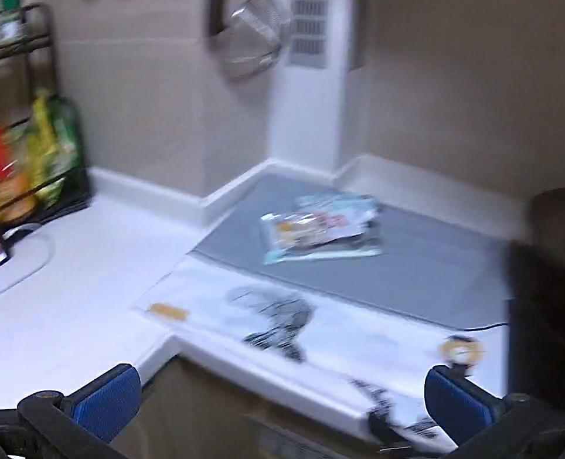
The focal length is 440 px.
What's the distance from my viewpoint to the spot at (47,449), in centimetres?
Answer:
Close to 7 centimetres.
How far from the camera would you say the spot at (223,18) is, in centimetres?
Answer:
Roughly 61 centimetres from the viewpoint.
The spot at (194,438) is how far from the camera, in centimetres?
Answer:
It's 70 centimetres away.
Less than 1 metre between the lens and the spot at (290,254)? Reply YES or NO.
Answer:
YES
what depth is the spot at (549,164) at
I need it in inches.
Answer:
Roughly 30 inches.
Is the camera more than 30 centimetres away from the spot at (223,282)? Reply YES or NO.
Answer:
YES
